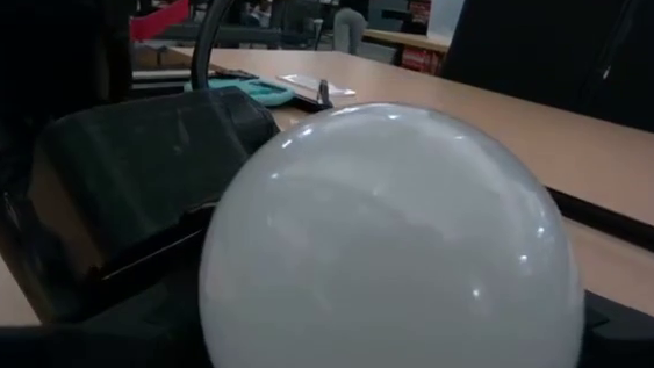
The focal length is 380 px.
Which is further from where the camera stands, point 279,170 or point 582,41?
point 582,41

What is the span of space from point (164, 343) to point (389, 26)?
10.292 ft

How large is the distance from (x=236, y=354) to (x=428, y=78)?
1306 millimetres

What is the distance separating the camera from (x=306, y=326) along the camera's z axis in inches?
2.26

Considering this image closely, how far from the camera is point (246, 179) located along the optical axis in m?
0.072

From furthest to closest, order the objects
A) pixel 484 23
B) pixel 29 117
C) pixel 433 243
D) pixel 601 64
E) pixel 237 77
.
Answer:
pixel 484 23
pixel 601 64
pixel 237 77
pixel 29 117
pixel 433 243

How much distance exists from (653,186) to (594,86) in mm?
643

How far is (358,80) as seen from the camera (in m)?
0.992

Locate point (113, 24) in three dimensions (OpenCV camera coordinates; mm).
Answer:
(-72, -54, 124)

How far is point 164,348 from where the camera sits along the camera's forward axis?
2.41 inches

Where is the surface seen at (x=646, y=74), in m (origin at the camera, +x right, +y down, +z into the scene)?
(0.824, -0.282, 0.989)

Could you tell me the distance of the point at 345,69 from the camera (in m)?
1.122

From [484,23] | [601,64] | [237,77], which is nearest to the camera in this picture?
[237,77]

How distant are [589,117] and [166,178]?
1220 mm

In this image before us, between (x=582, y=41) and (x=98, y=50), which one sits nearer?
(x=98, y=50)

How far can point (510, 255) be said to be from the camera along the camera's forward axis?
2.32 inches

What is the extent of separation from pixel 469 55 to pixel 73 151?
138.8cm

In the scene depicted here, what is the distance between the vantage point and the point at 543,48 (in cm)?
113.7

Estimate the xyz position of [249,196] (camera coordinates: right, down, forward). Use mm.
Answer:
(-14, 2, 68)

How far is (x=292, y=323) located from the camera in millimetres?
58

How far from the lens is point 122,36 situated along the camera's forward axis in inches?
5.05

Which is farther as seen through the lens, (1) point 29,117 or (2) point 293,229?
(1) point 29,117
